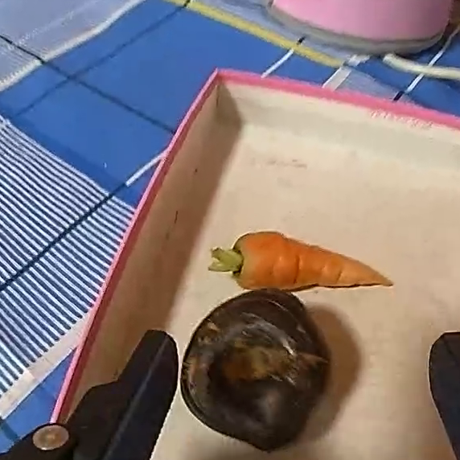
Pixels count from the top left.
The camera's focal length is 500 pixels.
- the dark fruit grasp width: 44mm.
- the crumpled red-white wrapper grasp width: Not in frame.
